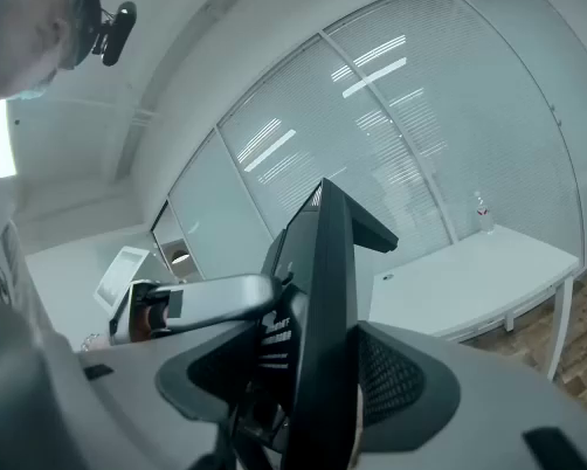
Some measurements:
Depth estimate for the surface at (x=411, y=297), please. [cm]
65.2 cm
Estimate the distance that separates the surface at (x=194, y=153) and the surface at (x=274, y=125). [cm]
89.6 cm
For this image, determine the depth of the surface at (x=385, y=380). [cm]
6.4 cm
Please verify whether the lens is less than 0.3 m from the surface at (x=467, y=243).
No
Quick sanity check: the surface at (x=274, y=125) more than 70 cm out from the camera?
Yes
